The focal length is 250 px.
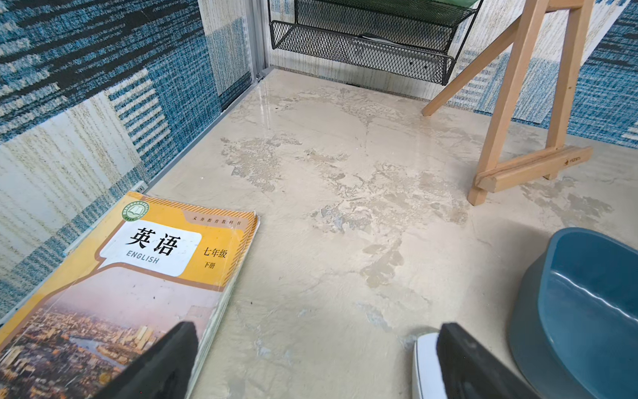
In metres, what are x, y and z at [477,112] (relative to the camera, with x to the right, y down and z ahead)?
(0.330, -0.170, 0.520)

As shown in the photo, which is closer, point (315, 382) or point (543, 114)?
point (315, 382)

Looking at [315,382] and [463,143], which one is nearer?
[315,382]

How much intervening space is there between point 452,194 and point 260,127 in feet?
1.048

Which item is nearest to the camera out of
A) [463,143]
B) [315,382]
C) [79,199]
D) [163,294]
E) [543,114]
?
[315,382]

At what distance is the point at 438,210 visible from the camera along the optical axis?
34.2cm

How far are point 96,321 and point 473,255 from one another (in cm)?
38.9

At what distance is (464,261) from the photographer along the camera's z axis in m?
0.298

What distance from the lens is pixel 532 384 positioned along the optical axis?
22.9 centimetres

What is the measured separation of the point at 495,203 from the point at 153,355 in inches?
16.12

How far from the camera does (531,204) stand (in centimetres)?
35.7

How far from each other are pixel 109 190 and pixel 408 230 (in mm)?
403

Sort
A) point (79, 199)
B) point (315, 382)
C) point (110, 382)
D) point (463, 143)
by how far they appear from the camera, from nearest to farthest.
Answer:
point (110, 382) → point (315, 382) → point (79, 199) → point (463, 143)

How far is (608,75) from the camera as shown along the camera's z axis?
0.433m

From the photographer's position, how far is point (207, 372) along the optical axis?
0.220 m

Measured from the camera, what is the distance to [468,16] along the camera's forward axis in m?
0.367

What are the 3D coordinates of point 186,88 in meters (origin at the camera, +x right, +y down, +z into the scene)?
(-0.225, -0.177, 0.425)

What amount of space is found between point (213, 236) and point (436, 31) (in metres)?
0.504

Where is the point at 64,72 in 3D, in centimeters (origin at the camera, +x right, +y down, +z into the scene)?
(-27.1, -12.7, 26.5)

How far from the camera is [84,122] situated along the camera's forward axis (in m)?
0.296

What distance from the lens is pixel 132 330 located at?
0.735ft

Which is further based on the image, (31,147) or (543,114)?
(543,114)

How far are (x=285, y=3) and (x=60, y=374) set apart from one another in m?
0.611
